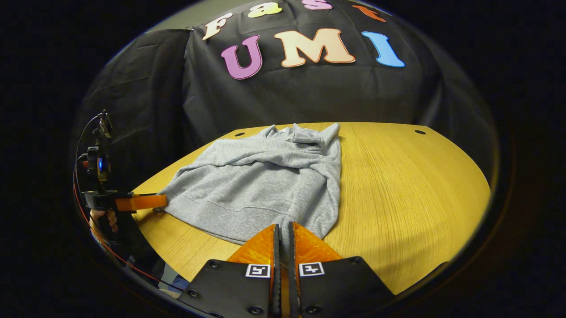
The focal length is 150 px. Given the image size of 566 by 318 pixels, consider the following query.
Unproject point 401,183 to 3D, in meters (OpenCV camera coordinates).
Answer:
(0.220, 0.049, 0.193)

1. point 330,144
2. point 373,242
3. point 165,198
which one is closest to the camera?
point 373,242

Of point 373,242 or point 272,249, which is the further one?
point 373,242

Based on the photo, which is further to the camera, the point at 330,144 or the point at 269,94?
the point at 269,94

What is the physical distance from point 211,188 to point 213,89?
0.825 m

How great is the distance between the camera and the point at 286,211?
0.619 feet

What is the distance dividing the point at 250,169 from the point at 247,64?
2.348 feet

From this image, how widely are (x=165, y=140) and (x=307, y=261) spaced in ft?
3.387

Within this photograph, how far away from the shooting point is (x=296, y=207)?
0.563ft

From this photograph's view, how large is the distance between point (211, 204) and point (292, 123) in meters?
0.628

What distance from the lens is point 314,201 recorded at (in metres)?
0.194

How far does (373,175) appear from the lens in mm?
237

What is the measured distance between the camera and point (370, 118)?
0.584 metres

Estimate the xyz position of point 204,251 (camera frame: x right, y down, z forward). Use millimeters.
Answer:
(-111, 146, 136)

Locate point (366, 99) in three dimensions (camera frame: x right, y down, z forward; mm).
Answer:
(398, -327, 541)

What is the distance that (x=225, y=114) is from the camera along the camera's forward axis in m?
0.822

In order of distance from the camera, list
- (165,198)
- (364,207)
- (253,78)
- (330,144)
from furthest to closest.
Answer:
1. (253,78)
2. (330,144)
3. (165,198)
4. (364,207)

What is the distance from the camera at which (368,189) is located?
0.206m

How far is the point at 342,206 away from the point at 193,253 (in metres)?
0.238

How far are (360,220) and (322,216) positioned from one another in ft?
0.179

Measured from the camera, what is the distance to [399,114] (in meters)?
0.507

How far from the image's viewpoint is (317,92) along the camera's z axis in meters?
0.606
